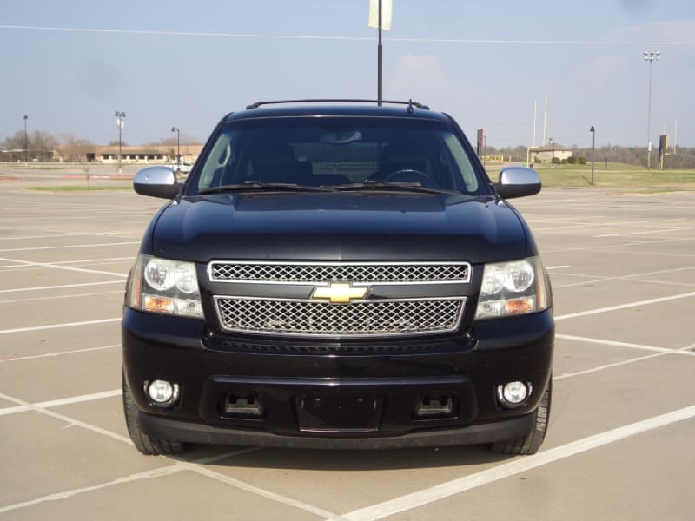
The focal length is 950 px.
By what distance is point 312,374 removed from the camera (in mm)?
3982

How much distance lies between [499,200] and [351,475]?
1.78m

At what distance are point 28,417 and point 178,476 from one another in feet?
4.84

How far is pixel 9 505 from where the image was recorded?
406 cm

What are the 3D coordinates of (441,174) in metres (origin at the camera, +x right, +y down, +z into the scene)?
(0.56, -0.51, 5.60)

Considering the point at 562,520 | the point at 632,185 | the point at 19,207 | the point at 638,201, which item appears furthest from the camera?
the point at 632,185

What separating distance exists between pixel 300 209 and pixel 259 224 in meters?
0.32

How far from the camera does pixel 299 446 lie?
164 inches

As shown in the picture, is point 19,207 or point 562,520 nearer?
point 562,520

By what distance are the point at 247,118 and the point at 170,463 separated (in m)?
2.38

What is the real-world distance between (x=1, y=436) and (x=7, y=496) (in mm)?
983

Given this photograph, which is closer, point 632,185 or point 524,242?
point 524,242

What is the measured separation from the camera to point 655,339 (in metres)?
7.96

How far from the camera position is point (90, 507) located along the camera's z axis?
405cm

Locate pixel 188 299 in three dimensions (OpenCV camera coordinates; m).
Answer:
(-0.71, 0.17, 4.21)

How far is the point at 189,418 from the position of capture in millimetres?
4188

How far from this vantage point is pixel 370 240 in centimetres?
416

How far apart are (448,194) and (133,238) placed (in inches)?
559

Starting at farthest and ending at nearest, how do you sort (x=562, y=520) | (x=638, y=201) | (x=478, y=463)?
(x=638, y=201) → (x=478, y=463) → (x=562, y=520)

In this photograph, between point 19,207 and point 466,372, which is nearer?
point 466,372

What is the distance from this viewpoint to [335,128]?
583 cm

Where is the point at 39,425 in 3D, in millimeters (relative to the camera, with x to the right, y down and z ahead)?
(-1721, 925, 5293)

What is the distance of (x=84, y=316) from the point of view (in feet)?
29.9
